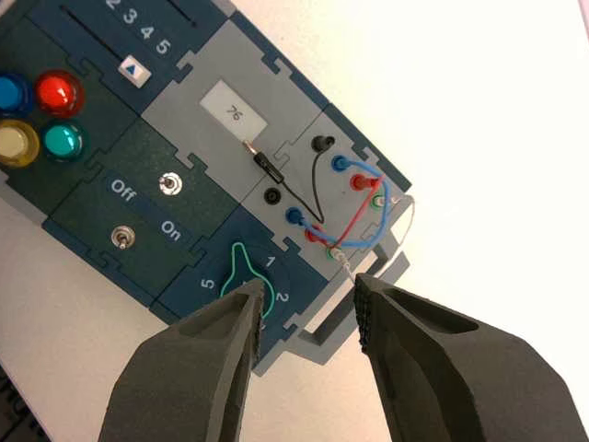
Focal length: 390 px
1. am i right that the spot at pixel column 166, row 135 is further from camera than the spot at pixel column 475, row 366
Answer yes or no.
yes
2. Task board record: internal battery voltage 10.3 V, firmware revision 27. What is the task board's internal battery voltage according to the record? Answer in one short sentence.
The internal battery voltage is 10.3 V.
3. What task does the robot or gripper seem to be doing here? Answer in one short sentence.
It seems to be working with the cables on a task board.
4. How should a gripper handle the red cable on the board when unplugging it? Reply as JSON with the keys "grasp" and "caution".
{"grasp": "hold it by the plug", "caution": "pull gently and do not tug on the wire"}
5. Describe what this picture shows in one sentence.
A dark two-fingered gripper is held over a puzzle-like board with coloured buttons, toggle switches, a slider, a dial and plugged-in cables on a pale surface.
6. the depth at the teal knob at column 243, row 267?
It's roughly 11.6 inches from the lens.
